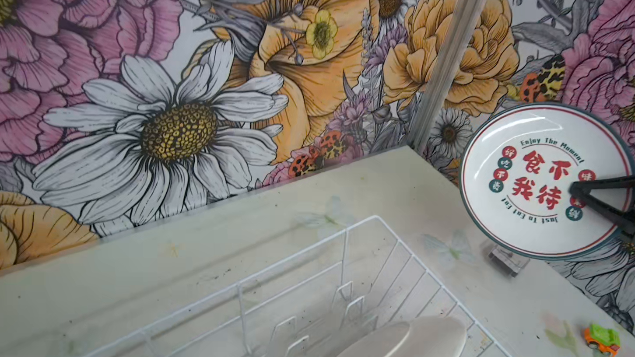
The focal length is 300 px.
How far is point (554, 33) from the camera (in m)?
0.531
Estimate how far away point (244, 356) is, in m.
0.364
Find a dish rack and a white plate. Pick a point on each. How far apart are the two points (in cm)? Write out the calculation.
Dish rack: at (269, 328), depth ≈ 39.4 cm
White plate: at (541, 146), depth ≈ 40.4 cm
Gap in the image plane ≈ 43.5 cm
Depth gap = 40.4 - 39.4 = 1.0 cm
Distance = √(gap in the image plane² + depth gap²) = √(43.5² + 1.0²) = 43.5 cm
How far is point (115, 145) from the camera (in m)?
0.384
